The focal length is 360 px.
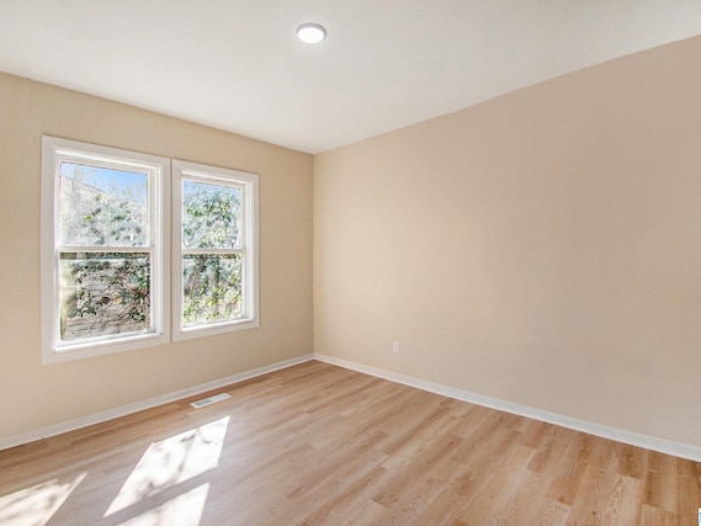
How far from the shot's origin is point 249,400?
338 centimetres

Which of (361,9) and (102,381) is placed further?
(102,381)

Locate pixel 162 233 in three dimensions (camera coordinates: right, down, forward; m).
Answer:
(-1.78, -0.28, 3.39)

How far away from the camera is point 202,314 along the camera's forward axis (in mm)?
3769

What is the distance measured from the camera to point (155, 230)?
3.39 meters

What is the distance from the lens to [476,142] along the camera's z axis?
128 inches

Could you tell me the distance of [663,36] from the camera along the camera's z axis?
89.4 inches

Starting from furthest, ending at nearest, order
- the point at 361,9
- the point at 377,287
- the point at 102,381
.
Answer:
1. the point at 377,287
2. the point at 102,381
3. the point at 361,9

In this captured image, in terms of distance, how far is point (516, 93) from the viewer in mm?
3001

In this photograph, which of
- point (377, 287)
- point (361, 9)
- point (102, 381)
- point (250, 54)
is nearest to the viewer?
point (361, 9)

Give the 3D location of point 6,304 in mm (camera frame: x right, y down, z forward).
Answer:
(-2479, 302, 2595)

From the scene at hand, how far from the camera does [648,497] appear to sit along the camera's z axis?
1965 mm

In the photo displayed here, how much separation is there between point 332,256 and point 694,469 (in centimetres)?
361

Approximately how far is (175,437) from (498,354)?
2699mm

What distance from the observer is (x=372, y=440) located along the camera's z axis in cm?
264

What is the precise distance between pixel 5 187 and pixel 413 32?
3.02 m

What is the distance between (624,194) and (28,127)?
171 inches

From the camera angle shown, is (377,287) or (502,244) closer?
(502,244)

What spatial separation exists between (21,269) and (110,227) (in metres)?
0.69

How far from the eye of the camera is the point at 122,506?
1958mm

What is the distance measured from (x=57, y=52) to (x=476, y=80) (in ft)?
9.64

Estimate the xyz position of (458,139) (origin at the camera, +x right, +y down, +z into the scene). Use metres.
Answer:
(1.02, -1.16, 3.38)

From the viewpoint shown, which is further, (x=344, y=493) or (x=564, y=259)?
(x=564, y=259)
